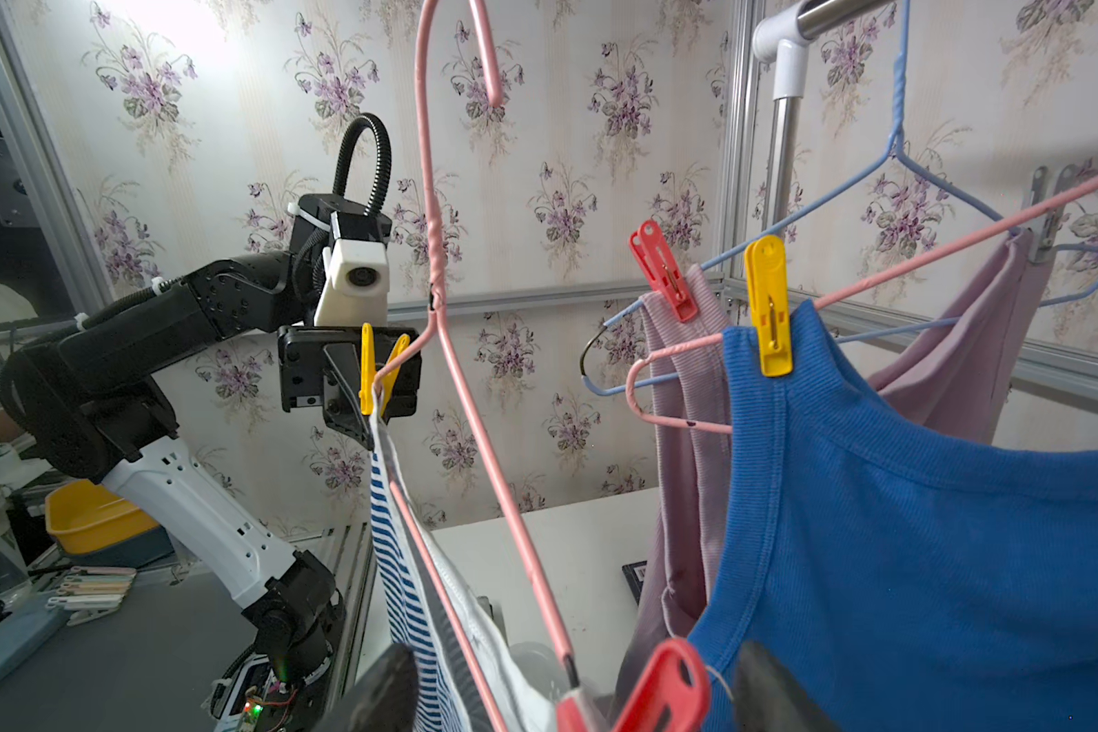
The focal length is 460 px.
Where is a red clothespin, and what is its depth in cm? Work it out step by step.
Location: (651, 249)
Opposite edges: (640, 227), (686, 321)
Apparent span = √((686 − 640)² + (321 − 227)²) = 105 px
Actual span ≈ 5.7 cm
Depth = focal length × actual span ÷ apparent span = 460 × 5.7 ÷ 105 = 25.0 cm
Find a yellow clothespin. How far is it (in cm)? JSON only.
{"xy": [766, 255], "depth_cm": 20.3}
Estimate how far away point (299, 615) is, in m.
0.545
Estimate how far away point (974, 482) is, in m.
0.214
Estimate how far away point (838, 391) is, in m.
0.211
